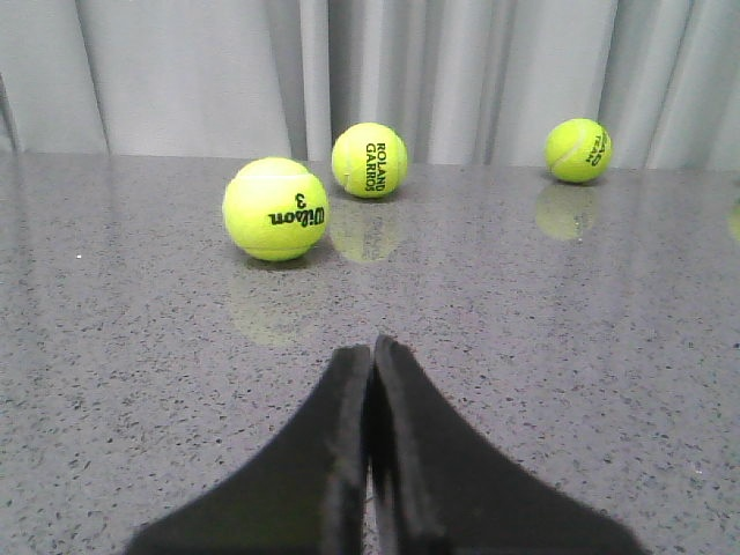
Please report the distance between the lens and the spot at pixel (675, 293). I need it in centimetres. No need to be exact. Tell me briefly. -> Around 36 centimetres.
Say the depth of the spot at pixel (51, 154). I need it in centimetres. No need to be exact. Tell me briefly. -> It's 62 centimetres away.
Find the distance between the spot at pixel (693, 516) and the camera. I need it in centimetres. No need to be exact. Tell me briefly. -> Estimated at 20 centimetres.
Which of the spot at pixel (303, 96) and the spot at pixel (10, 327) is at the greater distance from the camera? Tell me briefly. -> The spot at pixel (303, 96), it's more distant.
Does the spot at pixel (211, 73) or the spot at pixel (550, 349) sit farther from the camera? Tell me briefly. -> I think the spot at pixel (211, 73).
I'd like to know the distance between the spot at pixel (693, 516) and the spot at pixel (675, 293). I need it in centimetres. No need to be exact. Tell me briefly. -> I get 20 centimetres.
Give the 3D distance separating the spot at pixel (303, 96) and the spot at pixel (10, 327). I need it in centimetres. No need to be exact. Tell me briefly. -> About 42 centimetres apart.
